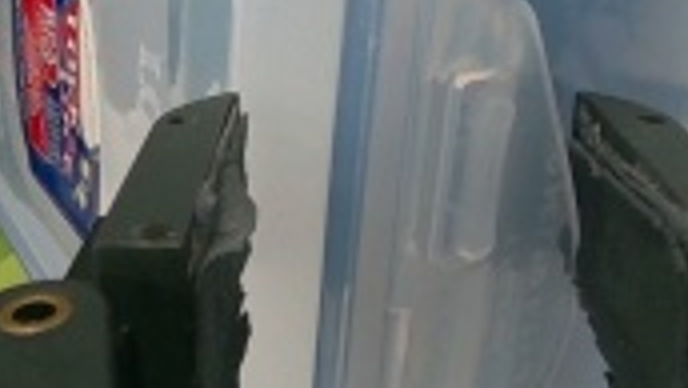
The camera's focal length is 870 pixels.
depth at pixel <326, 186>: 9.0 cm
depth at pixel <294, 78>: 9.3 cm
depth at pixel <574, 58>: 10.0 cm
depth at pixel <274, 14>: 9.5 cm
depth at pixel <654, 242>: 8.1 cm
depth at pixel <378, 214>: 8.7 cm
